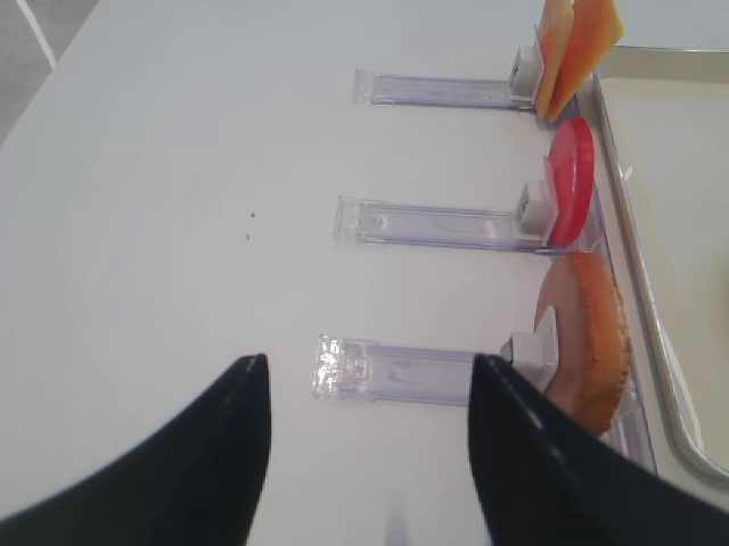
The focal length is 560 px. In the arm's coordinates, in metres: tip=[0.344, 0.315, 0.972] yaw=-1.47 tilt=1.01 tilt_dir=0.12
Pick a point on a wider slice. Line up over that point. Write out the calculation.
Wider slice: at (578, 287)
Where the gripper would land: (380, 540)
Gap right in the picture ~ 0.097 m
Gap up in the picture ~ 0.092 m
Picture right, in the arm's axes = (cos(yaw), sin(yaw)) = (cos(-1.47), sin(-1.47)) = (0.101, -0.995)
Picture up, in the arm's axes = (-sin(yaw), cos(yaw)) = (0.995, 0.101)
Move = gap right * picture right + gap up * picture up = 0.097 * (0.101, -0.995) + 0.092 * (0.995, 0.101) = (0.101, -0.087) m
Goal = tip + move = (0.344, 0.315) + (0.101, -0.087) = (0.445, 0.228) m
Distance to move = sqrt(0.101**2 + (-0.087)**2) = 0.133 m
Lined up already (within 0.02 m)? 0.133 >= 0.02, so no
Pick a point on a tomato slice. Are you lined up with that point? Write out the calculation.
Tomato slice: at (571, 159)
Where the gripper would land: (380, 540)
Gap right in the picture ~ 0.121 m
Gap up in the picture ~ 0.192 m
Picture right, in the arm's axes = (cos(yaw), sin(yaw)) = (cos(-1.47), sin(-1.47)) = (0.101, -0.995)
Picture up, in the arm's axes = (-sin(yaw), cos(yaw)) = (0.995, 0.101)
Move = gap right * picture right + gap up * picture up = 0.121 * (0.101, -0.995) + 0.192 * (0.995, 0.101) = (0.203, -0.101) m
Goal = tip + move = (0.344, 0.315) + (0.203, -0.101) = (0.547, 0.214) m
Distance to move = sqrt(0.203**2 + (-0.101)**2) = 0.227 m
Lined up (within 0.02 m)? 0.227 >= 0.02, so no
